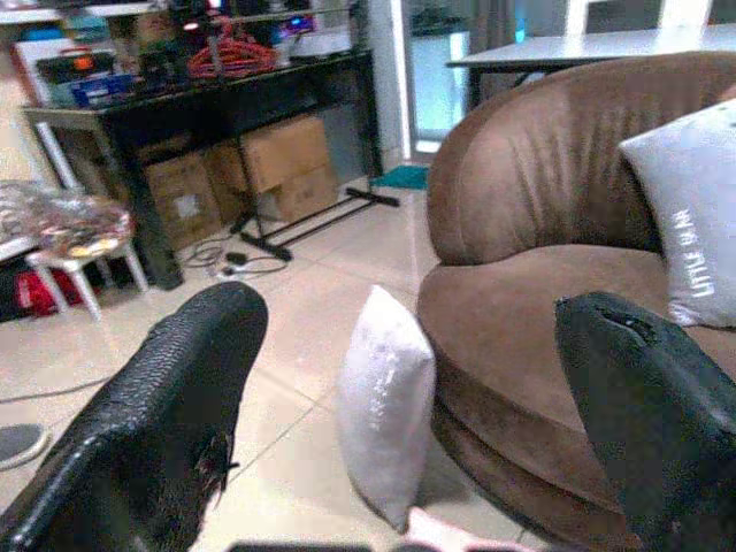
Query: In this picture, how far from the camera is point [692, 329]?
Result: 0.707 m
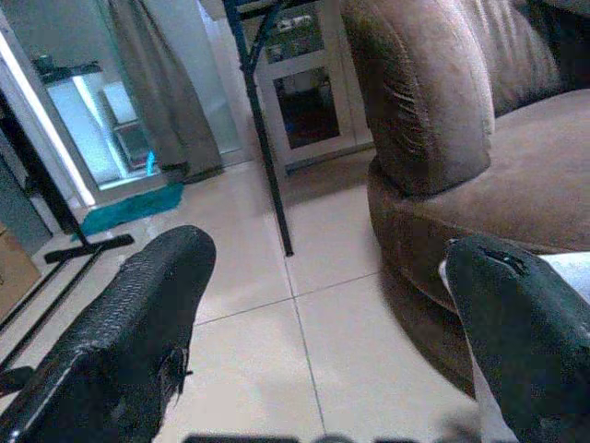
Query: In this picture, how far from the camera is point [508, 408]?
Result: 0.077 m
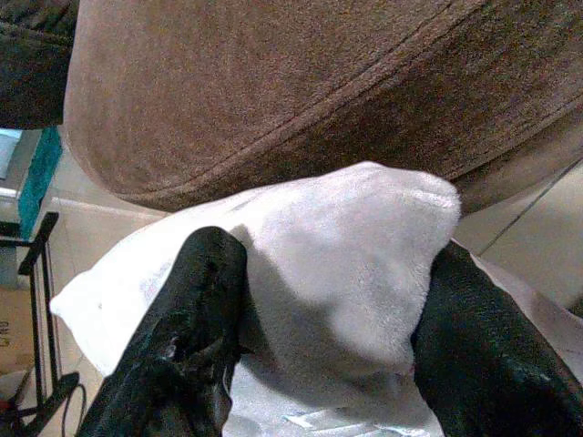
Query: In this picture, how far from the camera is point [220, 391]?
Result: 0.068 m
